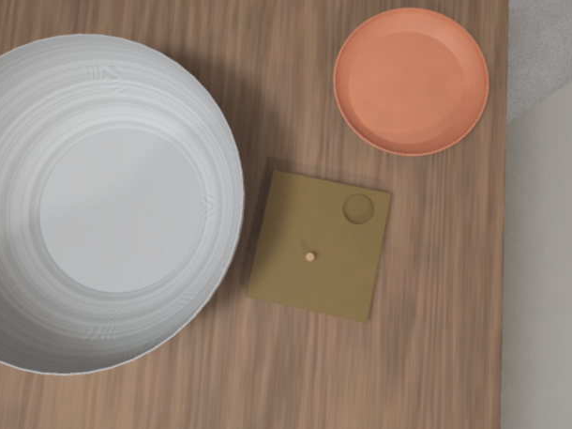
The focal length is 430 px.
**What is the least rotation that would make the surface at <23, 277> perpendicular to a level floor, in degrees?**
Around 46 deg.

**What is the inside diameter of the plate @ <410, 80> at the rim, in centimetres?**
Around 13.9 cm.

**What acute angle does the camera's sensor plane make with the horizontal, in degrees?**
Around 7 deg.

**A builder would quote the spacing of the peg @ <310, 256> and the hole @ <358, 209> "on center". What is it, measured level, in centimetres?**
Around 6.2 cm.

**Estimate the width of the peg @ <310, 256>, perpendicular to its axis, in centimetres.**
Around 0.7 cm.

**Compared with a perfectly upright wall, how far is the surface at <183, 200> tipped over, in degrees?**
Around 90 deg.

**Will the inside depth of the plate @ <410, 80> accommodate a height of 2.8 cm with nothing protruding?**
No.

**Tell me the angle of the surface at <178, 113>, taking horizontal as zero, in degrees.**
Around 48 deg.

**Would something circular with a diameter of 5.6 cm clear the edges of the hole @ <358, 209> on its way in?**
No.

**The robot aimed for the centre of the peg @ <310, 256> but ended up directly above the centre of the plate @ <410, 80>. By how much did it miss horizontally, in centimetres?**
Around 18.6 cm.

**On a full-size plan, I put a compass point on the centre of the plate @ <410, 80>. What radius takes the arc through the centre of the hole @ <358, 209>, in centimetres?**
Around 12.8 cm.

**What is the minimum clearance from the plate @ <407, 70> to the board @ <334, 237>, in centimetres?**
Around 3.6 cm.

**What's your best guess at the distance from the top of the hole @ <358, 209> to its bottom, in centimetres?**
Around 0.5 cm.

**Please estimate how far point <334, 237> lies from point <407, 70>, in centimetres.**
Around 17.5 cm.

